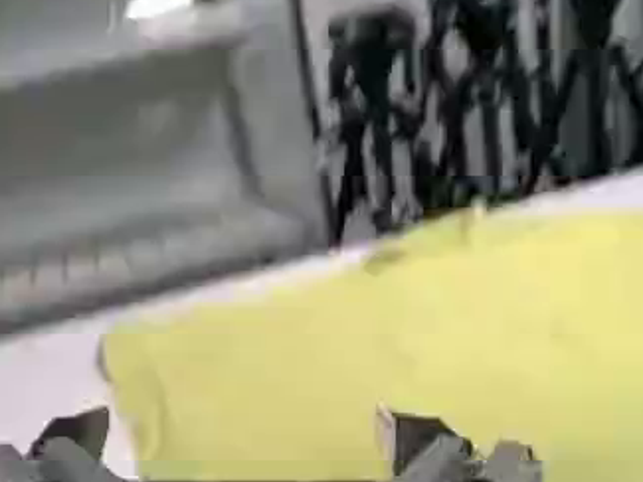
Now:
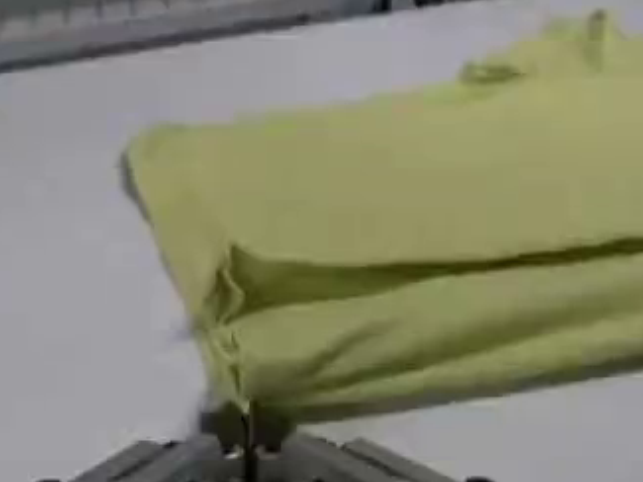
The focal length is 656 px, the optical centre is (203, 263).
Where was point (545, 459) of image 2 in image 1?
out of view
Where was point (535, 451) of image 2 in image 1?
out of view
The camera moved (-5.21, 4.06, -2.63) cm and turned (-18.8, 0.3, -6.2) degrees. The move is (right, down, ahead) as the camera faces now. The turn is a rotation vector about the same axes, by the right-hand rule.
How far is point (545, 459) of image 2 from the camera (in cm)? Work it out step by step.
Match in image 1: out of view, so can't triangulate
Depth: about 21.4 cm
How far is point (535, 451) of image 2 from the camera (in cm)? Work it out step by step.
Match in image 1: out of view, so can't triangulate
Depth: about 21.7 cm
